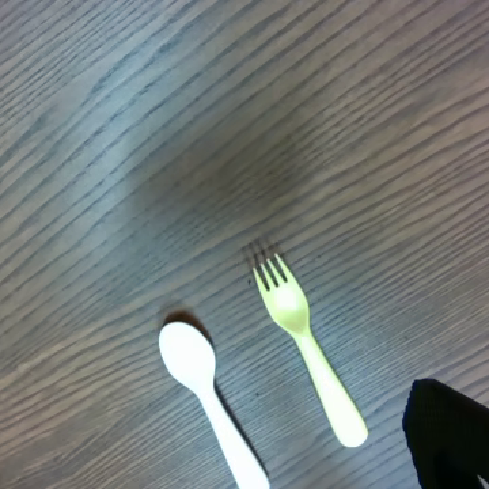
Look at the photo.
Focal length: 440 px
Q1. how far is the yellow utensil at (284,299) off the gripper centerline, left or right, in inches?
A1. 2.4 right

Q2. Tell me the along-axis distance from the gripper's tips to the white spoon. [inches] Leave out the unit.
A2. 6.5

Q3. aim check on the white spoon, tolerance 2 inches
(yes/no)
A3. No

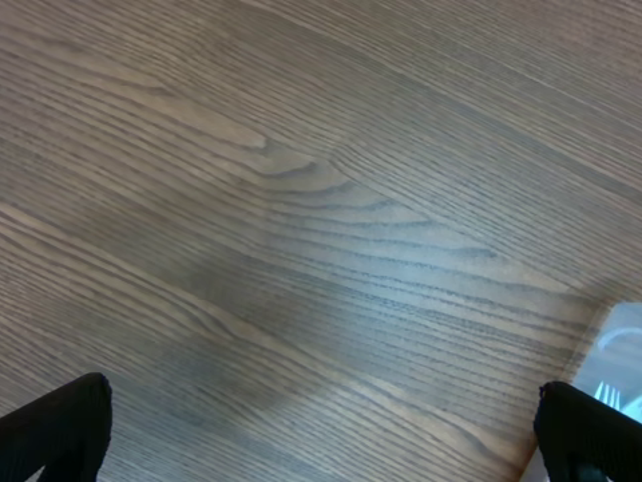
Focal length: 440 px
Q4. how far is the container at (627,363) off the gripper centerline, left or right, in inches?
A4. 8.8 right

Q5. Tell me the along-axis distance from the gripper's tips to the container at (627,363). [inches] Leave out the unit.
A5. 7.0

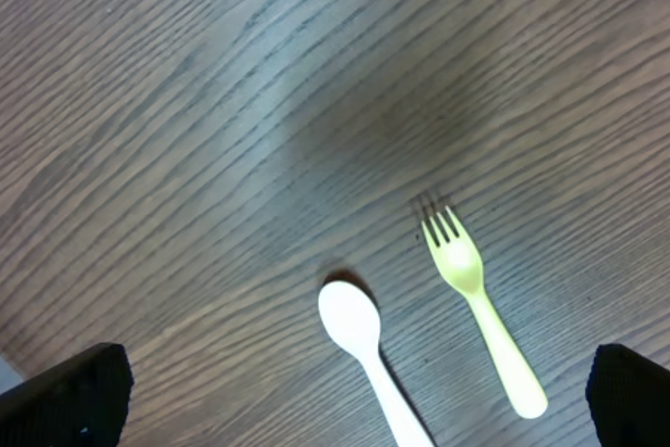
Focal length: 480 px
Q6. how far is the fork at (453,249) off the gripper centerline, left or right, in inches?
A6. 2.3 right

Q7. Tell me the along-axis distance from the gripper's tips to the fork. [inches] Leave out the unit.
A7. 6.7

